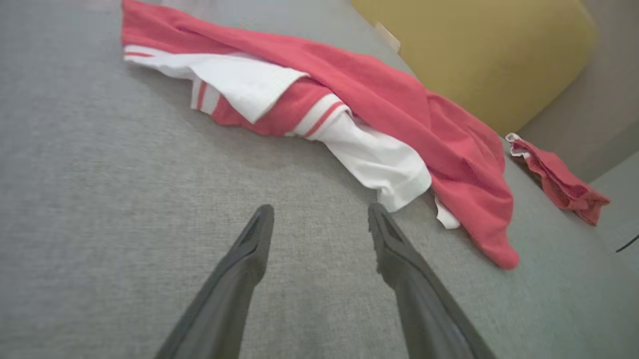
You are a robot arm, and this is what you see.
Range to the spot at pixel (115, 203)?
about 11.5 cm

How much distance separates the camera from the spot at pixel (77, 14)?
about 21.2 cm

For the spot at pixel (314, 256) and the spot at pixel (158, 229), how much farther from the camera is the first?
about 2.4 cm

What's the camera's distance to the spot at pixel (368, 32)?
about 76.9 cm

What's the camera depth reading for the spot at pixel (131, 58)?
about 16.8 cm

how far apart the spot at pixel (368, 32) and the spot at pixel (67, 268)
about 90.1 cm

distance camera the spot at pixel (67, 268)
about 9.3 cm

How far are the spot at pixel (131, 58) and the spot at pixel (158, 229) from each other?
about 13.8 cm

